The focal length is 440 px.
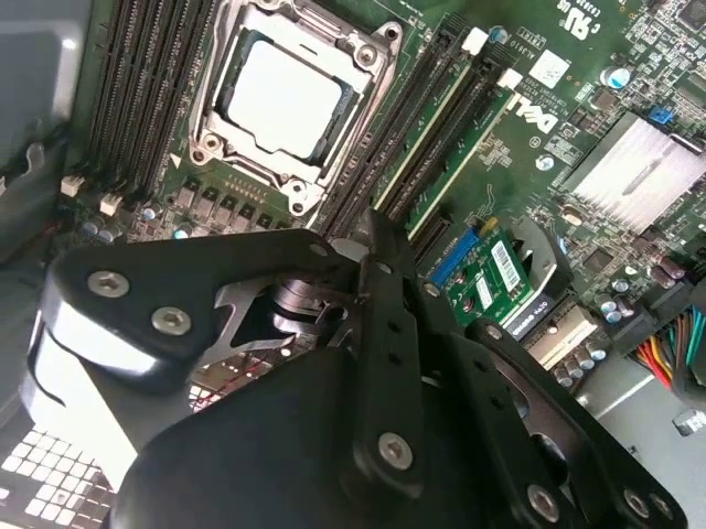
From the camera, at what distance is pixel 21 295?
0.215m

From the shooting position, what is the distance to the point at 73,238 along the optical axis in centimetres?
25.3

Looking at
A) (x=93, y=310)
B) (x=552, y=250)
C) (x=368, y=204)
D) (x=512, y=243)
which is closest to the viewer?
(x=93, y=310)

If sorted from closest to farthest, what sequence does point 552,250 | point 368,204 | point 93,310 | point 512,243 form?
point 93,310 < point 552,250 < point 512,243 < point 368,204

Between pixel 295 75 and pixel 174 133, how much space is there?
0.229ft

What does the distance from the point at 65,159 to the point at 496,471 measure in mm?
250

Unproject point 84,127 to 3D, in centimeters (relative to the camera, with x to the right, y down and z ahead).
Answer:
(-13.4, -6.7, 21.7)

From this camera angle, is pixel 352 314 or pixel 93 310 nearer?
pixel 93 310

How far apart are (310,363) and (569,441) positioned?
2.39 inches

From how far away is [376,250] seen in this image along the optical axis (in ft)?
0.446

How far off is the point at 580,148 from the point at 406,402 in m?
0.180

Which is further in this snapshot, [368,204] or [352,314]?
[368,204]

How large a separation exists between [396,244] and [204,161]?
0.403ft

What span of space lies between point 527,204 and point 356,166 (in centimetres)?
8.9

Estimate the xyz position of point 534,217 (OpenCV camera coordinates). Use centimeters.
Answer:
(9.4, -2.2, 22.4)

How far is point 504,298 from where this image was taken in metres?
0.178

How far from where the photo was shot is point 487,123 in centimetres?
17.4

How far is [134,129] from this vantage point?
21.4 cm

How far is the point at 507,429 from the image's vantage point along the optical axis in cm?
8.0

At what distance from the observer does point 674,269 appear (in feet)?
0.733

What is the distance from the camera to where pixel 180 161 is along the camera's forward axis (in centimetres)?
22.2

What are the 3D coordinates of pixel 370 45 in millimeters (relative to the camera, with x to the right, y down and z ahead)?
(8, -91, 183)
